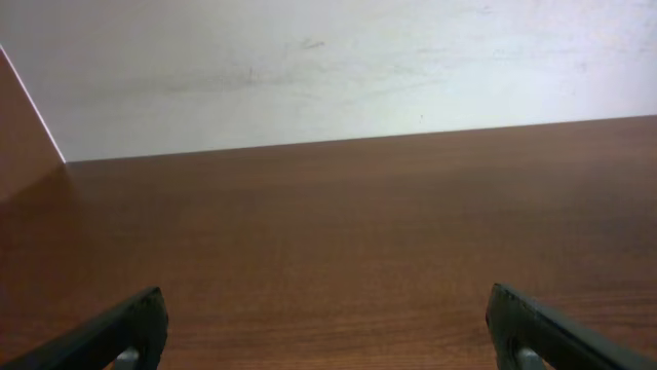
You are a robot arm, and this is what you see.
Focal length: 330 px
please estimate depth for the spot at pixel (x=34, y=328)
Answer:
roughly 12.5 in
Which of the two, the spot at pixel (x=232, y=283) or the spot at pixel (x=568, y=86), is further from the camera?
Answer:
the spot at pixel (x=568, y=86)
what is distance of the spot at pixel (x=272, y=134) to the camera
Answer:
roughly 24.7 in
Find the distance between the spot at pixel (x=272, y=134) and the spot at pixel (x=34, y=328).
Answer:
roughly 16.8 in
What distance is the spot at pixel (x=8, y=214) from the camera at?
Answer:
roughly 20.2 in
